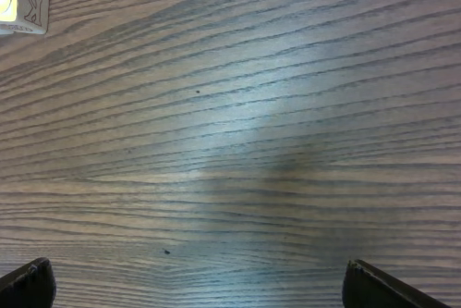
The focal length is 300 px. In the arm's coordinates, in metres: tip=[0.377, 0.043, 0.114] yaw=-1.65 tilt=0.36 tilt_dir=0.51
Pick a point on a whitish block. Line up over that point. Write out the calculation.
Whitish block: pixel (21, 14)
Spot straight below the gripper: (232, 192)
Error right in the image ≈ -0.145 m
Error up in the image ≈ 0.124 m
Image right, in the arm's axes = (cos(yaw), sin(yaw)) = (cos(-1.65), sin(-1.65)) = (-0.079, -0.997)
Image up, in the arm's axes = (-sin(yaw), cos(yaw)) = (0.997, -0.079)
Move = error right × image right + error up × image up = -0.145 × (-0.079, -0.997) + 0.124 × (0.997, -0.079) = (0.135, 0.135) m
Target = tip + move = (0.377, 0.043) + (0.135, 0.135) = (0.512, 0.178) m
Distance to move = √(0.135² + 0.135²) = 0.191 m
Lined up before moving (within 0.02 m)? 0.191 ≥ 0.02, so no
